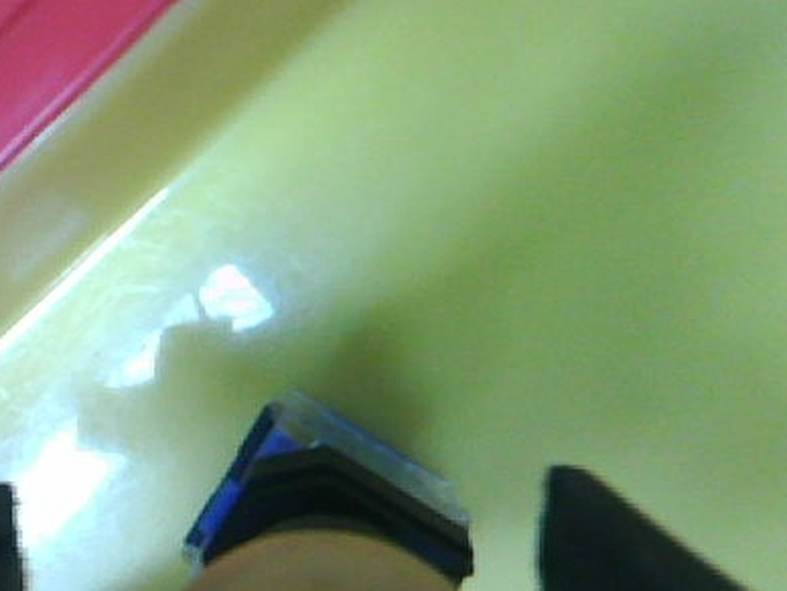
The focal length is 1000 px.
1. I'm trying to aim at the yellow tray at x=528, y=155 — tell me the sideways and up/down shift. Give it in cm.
right 3.9 and up 3.1
